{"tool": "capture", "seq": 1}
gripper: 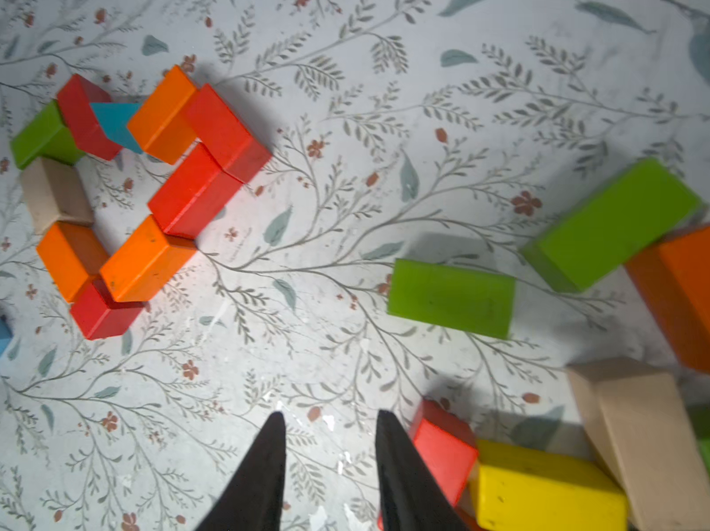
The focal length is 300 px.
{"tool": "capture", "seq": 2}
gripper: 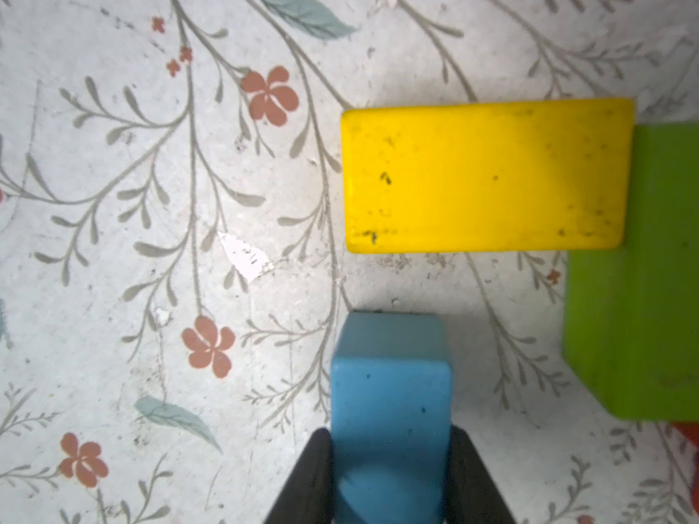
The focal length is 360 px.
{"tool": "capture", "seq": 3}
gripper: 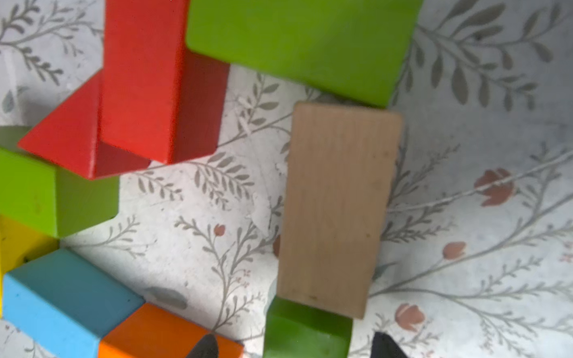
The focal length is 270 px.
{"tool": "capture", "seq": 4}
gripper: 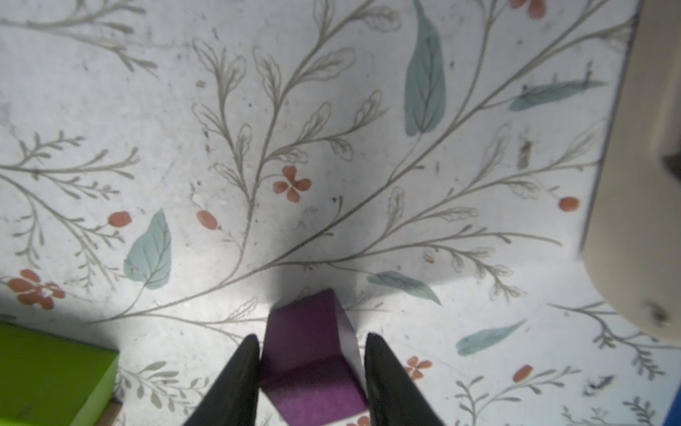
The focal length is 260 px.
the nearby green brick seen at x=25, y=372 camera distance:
9 cm
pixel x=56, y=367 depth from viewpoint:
10 cm
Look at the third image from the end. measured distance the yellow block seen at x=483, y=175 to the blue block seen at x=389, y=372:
5 cm
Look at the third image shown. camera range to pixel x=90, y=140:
10 cm
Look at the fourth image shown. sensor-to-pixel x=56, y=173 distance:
8 cm
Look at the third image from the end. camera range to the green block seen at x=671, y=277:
7 cm
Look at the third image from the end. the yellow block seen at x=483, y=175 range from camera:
7 cm
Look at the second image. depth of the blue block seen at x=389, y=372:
8 cm
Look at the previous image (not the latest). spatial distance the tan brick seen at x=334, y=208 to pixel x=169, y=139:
6 cm
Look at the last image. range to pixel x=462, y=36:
8 cm
